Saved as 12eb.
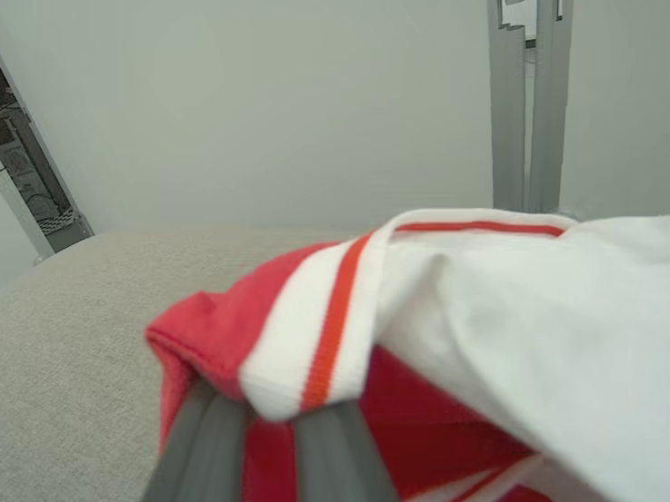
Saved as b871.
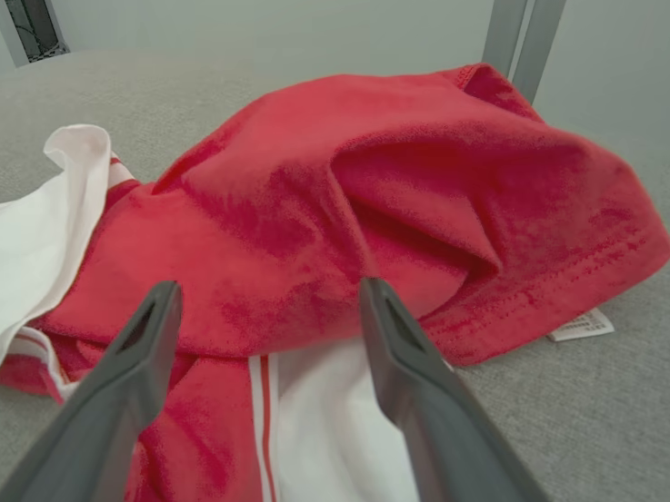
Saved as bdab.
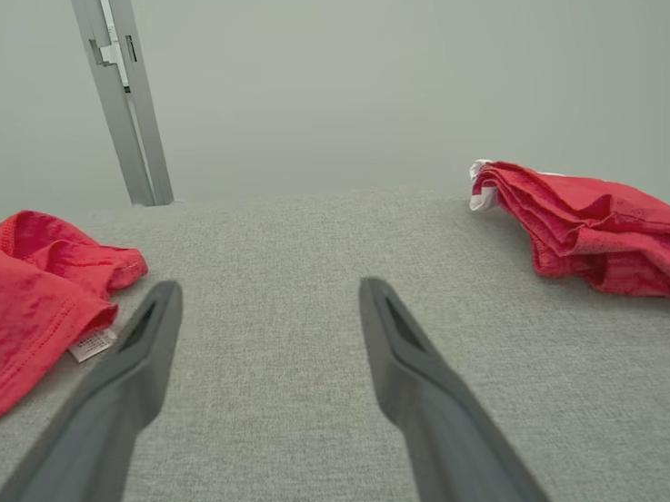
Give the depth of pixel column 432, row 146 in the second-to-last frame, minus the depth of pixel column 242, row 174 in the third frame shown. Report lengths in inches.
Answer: -22.8 inches
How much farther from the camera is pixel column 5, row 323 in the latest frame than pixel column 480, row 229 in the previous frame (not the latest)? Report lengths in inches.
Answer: 2.0 inches
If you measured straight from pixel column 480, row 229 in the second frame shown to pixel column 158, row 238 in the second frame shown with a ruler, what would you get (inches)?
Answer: 4.6 inches
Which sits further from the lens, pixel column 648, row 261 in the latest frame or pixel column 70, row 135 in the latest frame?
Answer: Pixel column 70, row 135 in the latest frame
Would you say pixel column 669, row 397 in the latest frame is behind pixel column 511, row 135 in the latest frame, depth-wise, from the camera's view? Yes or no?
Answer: No
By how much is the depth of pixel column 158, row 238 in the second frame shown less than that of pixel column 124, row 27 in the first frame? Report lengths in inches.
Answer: 21.1 inches
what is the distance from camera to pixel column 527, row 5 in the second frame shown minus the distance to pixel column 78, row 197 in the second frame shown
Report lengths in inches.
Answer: 15.6 inches
